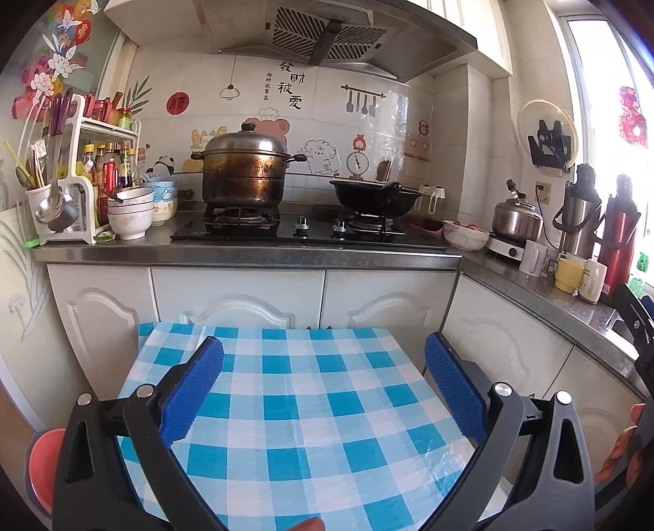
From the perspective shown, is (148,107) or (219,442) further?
(148,107)

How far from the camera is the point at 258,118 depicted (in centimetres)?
84.9

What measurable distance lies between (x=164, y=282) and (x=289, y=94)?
0.847 metres

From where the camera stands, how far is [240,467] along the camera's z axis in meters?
0.241

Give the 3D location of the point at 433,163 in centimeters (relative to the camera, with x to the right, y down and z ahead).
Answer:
(52.2, -48.9, 103.9)

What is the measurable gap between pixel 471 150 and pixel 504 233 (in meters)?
0.398

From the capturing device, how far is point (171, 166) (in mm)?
827

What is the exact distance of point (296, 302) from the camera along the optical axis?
22.77 inches

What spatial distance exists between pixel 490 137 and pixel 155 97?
57.54 inches

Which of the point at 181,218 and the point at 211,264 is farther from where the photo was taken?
the point at 181,218

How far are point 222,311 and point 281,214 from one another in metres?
0.497

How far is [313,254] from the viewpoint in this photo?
519 millimetres

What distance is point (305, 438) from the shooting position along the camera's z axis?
30.8cm

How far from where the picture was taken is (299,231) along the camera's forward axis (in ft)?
1.978

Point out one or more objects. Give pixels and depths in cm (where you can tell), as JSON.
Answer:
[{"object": "steel counter", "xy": [245, 255], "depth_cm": 48.6}, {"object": "steamer pot", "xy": [245, 172], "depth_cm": 59.1}, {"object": "blue-and-white checked cloth", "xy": [303, 409], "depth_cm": 36.5}, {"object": "black wok", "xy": [374, 196], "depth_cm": 69.7}, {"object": "small green packet", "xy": [105, 236]}]

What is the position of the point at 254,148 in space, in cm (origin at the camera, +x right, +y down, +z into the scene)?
(-17.6, -30.4, 57.5)

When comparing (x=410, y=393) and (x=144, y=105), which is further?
(x=144, y=105)

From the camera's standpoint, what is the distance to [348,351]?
53.2 centimetres
